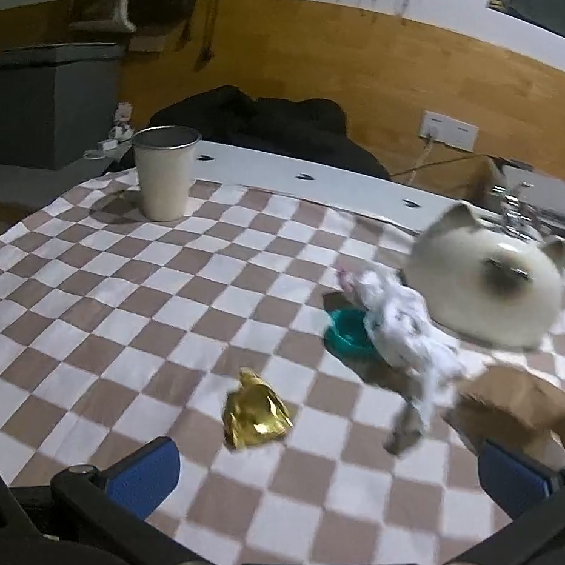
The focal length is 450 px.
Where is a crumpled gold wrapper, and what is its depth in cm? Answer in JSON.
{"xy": [256, 411], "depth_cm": 30.3}
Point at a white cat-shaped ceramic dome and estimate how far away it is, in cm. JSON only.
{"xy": [488, 288], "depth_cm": 41.5}
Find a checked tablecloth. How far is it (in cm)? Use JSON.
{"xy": [27, 319], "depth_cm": 34.1}
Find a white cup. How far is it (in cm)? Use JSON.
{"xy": [163, 173], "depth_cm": 47.4}
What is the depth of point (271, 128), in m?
1.011
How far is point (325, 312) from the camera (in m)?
0.431
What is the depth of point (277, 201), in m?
0.578
